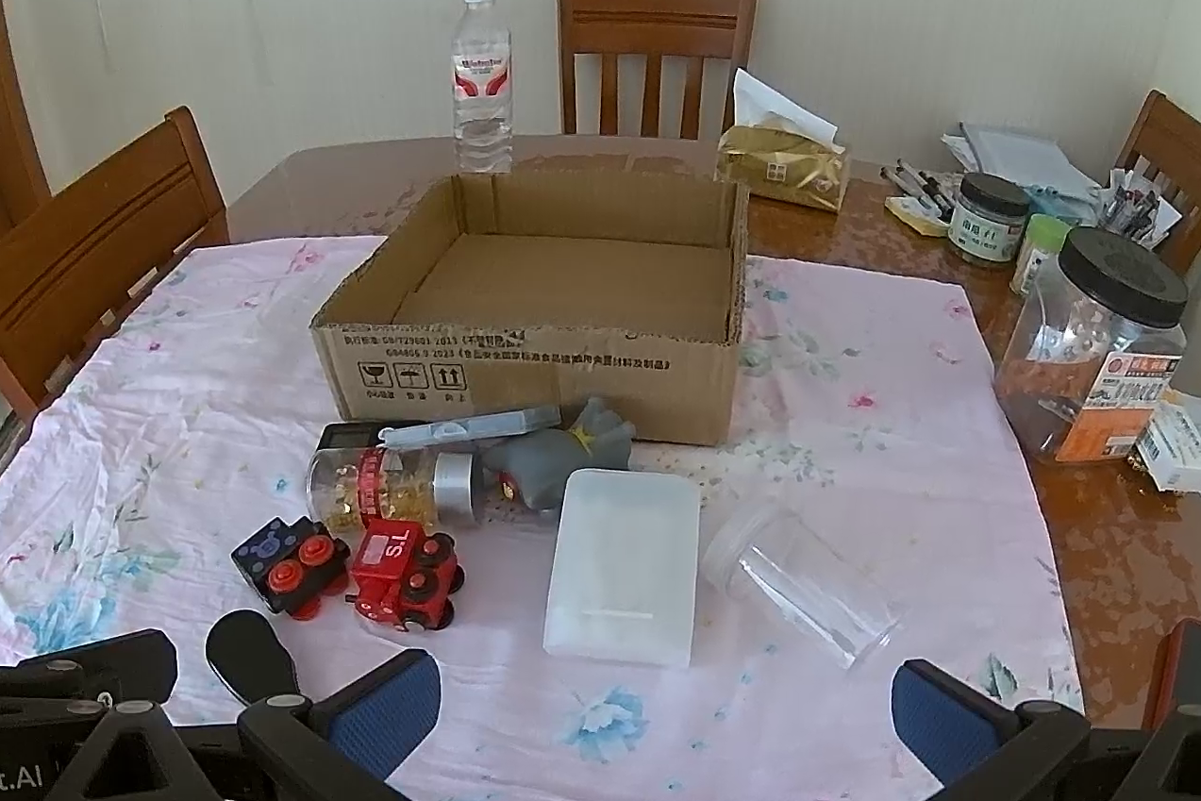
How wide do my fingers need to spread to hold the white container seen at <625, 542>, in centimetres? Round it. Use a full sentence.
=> The span of the white container seen at <625, 542> from edge to edge is 6 cm.
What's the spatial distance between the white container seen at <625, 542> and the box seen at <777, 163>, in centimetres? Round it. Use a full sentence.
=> The distance separating the white container seen at <625, 542> and the box seen at <777, 163> is roughly 50 cm.
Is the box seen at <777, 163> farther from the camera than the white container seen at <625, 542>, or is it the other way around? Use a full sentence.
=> Given the box seen at <777, 163> and the white container seen at <625, 542>, the farther one from the lens is the box.
